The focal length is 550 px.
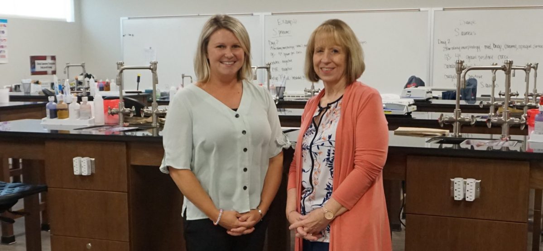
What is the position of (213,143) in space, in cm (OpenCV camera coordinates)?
(-18, 6, 175)

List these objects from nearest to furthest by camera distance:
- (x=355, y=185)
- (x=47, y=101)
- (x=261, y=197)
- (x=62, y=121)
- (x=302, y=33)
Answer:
1. (x=355, y=185)
2. (x=261, y=197)
3. (x=62, y=121)
4. (x=47, y=101)
5. (x=302, y=33)

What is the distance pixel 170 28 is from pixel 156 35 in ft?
0.72

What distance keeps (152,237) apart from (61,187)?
0.48 m

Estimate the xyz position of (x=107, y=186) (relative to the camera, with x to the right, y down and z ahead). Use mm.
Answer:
(-734, 274, 2465)

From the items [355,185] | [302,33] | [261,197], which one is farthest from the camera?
[302,33]

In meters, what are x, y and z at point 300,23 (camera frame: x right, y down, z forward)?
(0.35, -1.24, 6.71)

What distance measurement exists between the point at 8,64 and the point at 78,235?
479cm

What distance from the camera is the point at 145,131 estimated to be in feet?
8.43

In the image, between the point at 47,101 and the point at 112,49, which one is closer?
the point at 47,101

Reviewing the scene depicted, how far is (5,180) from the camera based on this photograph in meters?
3.74

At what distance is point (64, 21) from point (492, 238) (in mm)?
6845

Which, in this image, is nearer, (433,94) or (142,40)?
(433,94)

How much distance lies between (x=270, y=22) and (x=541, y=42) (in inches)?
121

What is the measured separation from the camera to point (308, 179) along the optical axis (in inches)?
67.3

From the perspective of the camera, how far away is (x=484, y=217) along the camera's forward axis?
1968 mm

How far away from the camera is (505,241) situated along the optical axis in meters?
1.96

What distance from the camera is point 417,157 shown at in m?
2.02

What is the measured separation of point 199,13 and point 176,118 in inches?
220

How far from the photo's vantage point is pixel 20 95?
588cm

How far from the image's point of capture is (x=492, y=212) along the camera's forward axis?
195 centimetres

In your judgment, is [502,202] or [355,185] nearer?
[355,185]

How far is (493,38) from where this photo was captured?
6078mm
